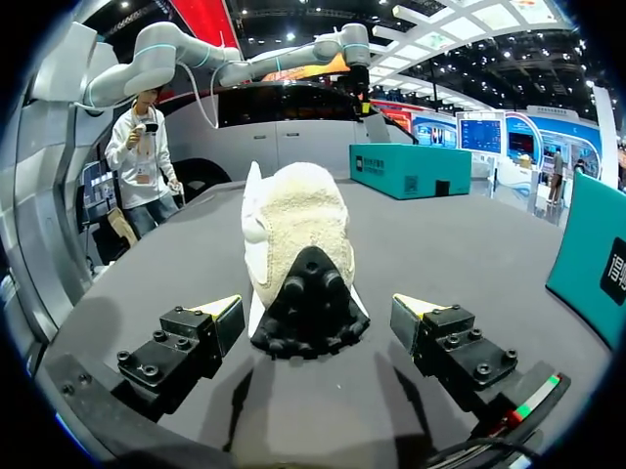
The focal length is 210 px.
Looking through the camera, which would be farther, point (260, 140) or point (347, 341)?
point (260, 140)

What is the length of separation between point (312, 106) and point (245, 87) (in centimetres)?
92.7

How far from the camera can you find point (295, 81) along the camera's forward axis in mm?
2232

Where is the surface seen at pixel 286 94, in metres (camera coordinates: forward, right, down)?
(2.285, -0.405, -1.690)

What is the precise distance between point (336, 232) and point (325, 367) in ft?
0.306

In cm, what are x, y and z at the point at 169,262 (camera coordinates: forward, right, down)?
(25.4, -22.4, 5.7)

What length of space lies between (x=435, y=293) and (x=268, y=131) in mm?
2622

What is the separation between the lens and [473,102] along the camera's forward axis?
4.833 meters

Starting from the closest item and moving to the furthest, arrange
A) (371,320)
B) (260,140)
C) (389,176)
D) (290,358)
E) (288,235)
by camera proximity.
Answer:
(288,235), (290,358), (371,320), (389,176), (260,140)

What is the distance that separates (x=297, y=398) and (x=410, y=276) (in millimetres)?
167

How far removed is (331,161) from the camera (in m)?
2.644

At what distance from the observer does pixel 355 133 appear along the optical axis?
2602mm

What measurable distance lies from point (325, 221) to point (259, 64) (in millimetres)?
795

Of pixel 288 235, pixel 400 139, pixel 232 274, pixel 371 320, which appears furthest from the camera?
pixel 400 139

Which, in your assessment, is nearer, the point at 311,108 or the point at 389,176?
the point at 389,176

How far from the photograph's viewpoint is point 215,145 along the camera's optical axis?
2.271 m

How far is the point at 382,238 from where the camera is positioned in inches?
11.70

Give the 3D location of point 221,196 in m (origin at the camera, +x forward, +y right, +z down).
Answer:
(0.664, -0.333, -0.097)

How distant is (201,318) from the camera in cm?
7.2

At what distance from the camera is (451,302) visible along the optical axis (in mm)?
155

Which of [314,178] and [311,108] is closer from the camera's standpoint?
[314,178]

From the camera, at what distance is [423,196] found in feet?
1.631

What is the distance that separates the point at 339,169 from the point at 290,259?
2.731 m
